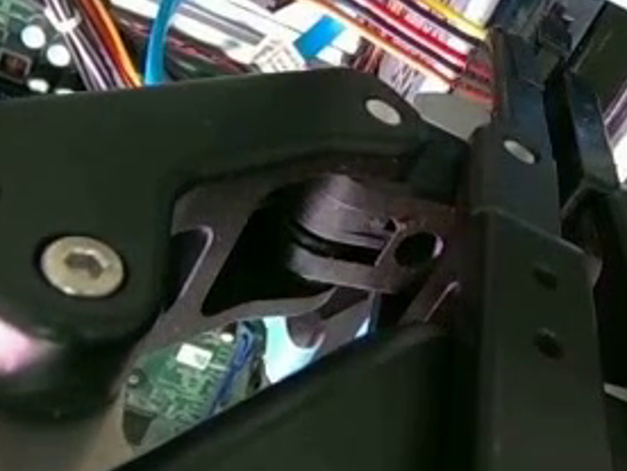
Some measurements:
The camera's distance to the surface at (187, 130) comes out to 94 millimeters.
Looking through the camera, the surface at (446, 351) is about 88 millimeters away.
The depth of the surface at (569, 39) is 155 millimeters.
From the viewpoint of this photo, the surface at (587, 62) is 157 millimeters away.
